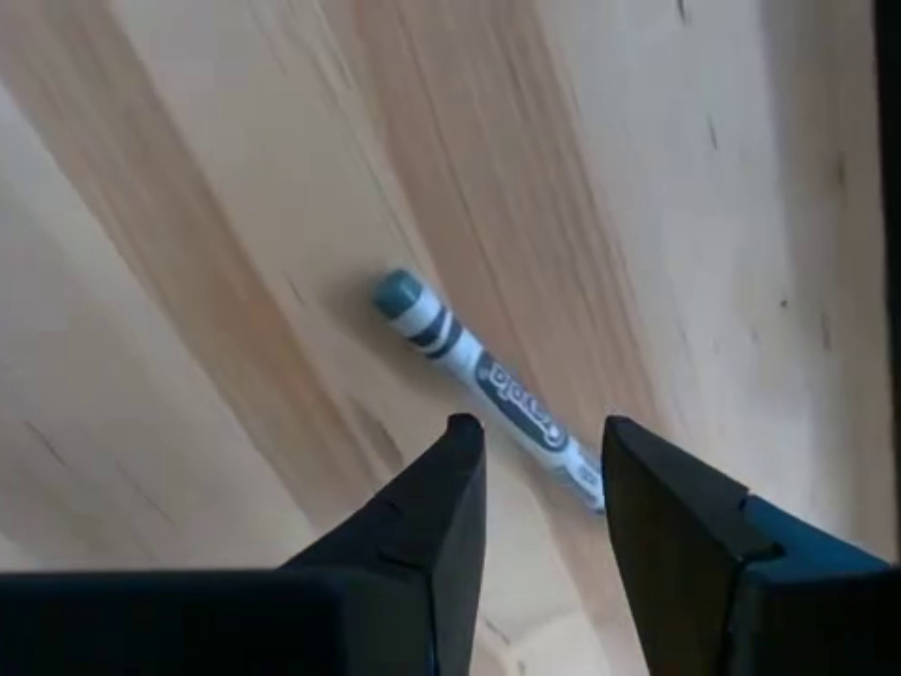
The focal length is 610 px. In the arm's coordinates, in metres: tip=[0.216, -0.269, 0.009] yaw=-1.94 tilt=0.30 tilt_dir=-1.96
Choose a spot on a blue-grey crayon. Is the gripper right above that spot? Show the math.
Blue-grey crayon: at (485, 384)
Spot straight below the gripper: (527, 405)
Error right in the picture: about -0.009 m
Error up in the picture: about 0.006 m
Picture right, in the arm's axes = (cos(yaw), sin(yaw)) = (cos(-1.94), sin(-1.94)) = (-0.361, -0.933)
Picture up, in the arm's axes = (-sin(yaw), cos(yaw)) = (0.933, -0.361)
Move = error right * picture right + error up * picture up = -0.009 * (-0.361, -0.933) + 0.006 * (0.933, -0.361) = (0.009, 0.006) m
New position = tip + move = (0.216, -0.269) + (0.009, 0.006) = (0.225, -0.263) m
Length of the move = sqrt(0.009^2 + 0.006^2) = 0.011 m
Lined up (within 0.02 m)? 0.011 < 0.02, so yes
